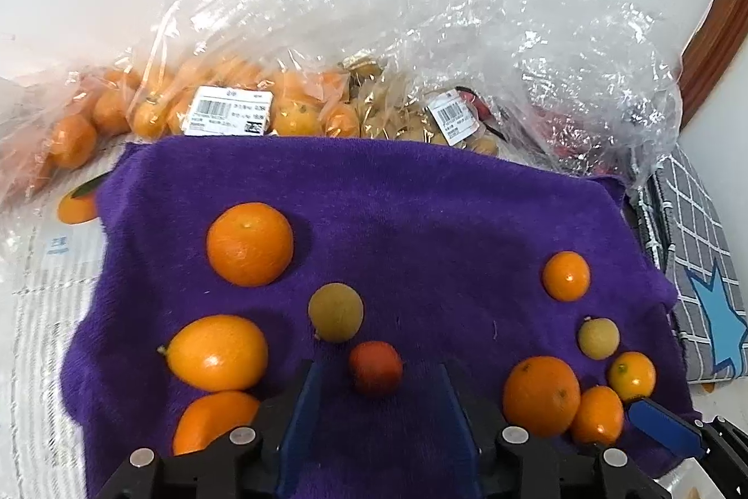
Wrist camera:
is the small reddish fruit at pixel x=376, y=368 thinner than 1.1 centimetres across Nope
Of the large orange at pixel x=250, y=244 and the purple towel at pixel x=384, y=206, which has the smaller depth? The large orange
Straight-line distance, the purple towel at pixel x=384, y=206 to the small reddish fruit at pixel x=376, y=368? 10.1 centimetres
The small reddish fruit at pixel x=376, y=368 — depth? 14.0 centimetres
